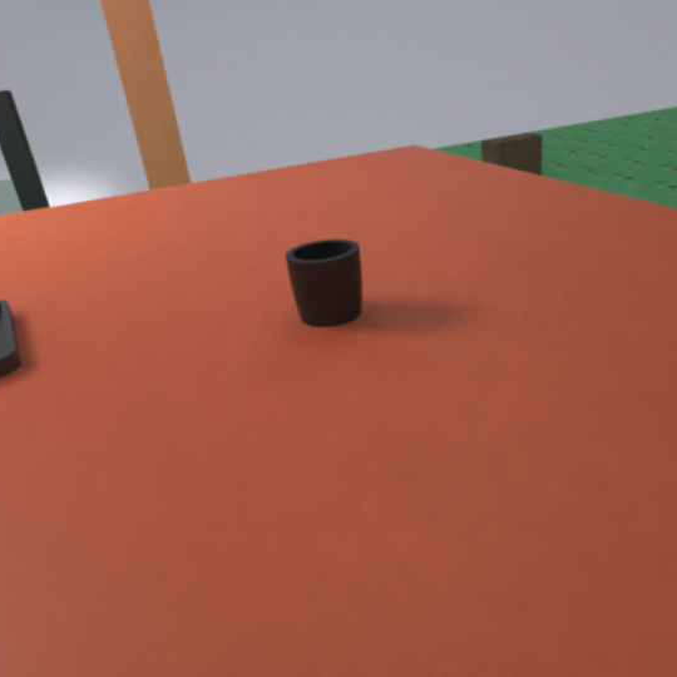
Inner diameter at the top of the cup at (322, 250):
3.6 cm
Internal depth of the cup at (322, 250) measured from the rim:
3.9 cm
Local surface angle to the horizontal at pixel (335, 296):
86 deg
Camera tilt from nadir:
65 deg
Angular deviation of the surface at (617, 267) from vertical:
90 deg
